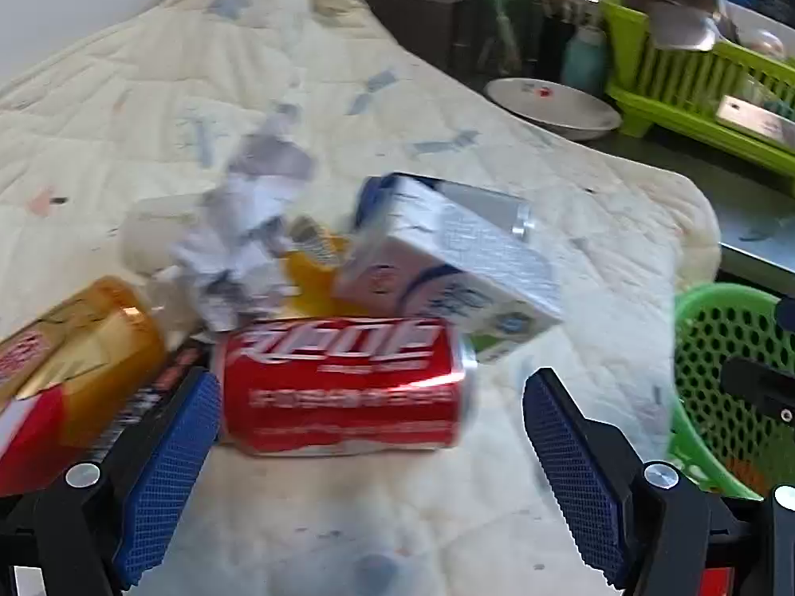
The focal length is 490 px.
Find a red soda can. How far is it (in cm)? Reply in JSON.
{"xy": [345, 386], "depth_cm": 19.6}
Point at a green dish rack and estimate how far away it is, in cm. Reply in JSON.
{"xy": [730, 84], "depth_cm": 49.3}
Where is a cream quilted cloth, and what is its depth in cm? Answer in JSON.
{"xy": [66, 115], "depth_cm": 35.0}
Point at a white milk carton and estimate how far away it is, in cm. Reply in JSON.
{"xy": [449, 266], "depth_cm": 22.4}
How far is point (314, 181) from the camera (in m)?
0.441
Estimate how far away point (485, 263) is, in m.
0.234
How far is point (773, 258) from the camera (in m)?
0.399
